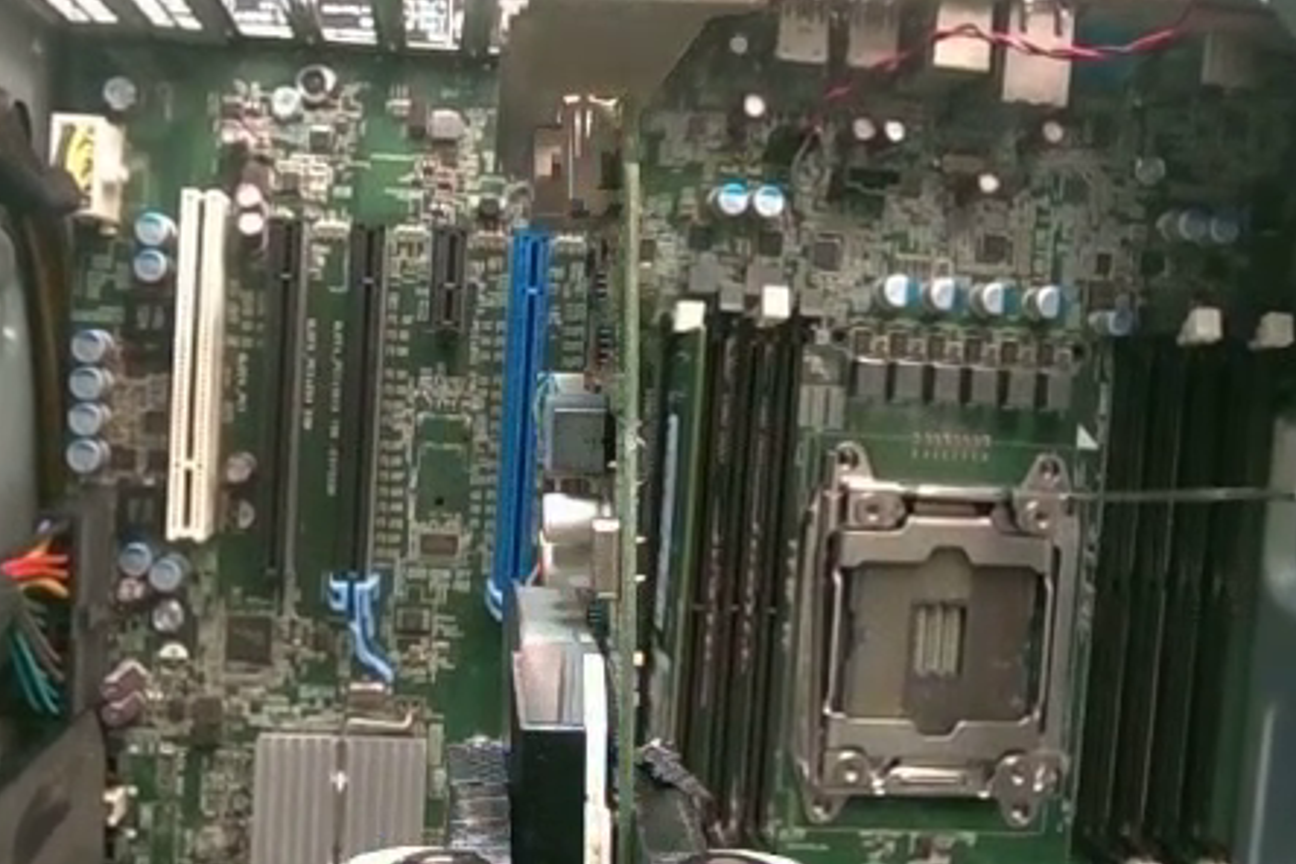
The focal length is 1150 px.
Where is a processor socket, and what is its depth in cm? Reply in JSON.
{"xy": [932, 643], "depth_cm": 30.7}
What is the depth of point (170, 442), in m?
0.280
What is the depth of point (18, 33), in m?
0.265
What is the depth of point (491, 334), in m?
0.297
